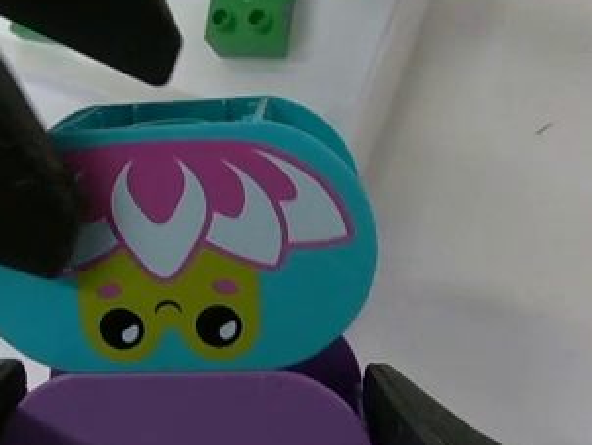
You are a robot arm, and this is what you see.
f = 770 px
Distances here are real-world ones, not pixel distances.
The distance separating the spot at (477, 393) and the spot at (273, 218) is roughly 8.4 inches.
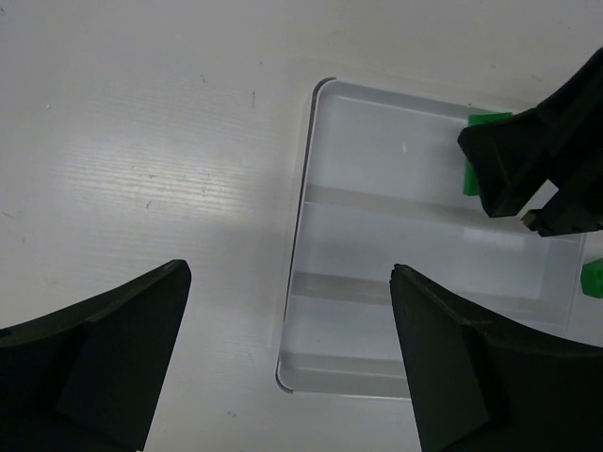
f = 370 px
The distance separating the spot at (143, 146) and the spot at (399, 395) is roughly 12.6 inches.
